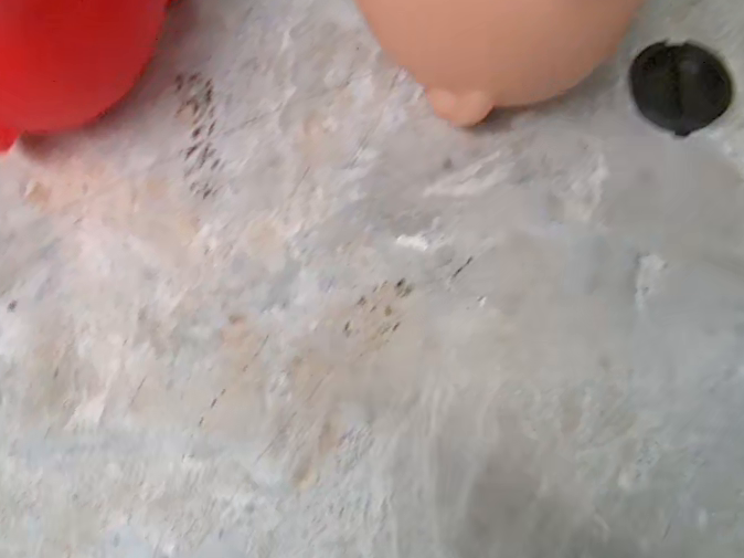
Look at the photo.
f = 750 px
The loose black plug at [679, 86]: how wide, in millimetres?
38
